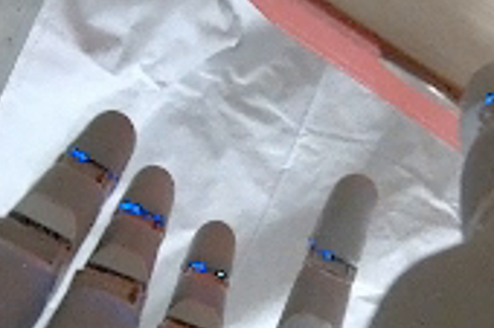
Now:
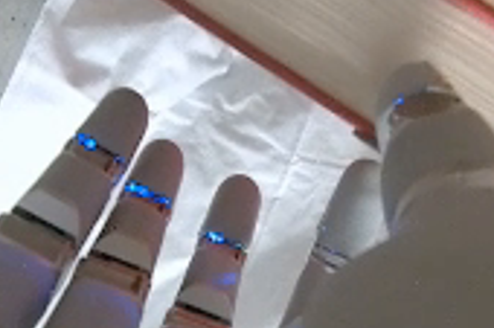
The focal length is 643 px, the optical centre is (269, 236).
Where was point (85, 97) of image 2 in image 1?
[96, 65]
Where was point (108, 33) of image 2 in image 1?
[121, 2]
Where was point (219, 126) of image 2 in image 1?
[228, 98]
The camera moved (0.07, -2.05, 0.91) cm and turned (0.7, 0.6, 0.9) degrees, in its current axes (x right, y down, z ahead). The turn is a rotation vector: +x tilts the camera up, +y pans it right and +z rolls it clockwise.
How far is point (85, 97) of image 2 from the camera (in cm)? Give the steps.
Match in image 1: (96, 65)
Lens distortion: small, but non-square pixels can throw off triangulation
Depth by eye ≈ 60.2 cm
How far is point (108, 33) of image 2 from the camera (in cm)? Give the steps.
Match in image 1: (121, 2)
Lens distortion: small, but non-square pixels can throw off triangulation
Depth by eye ≈ 60.3 cm
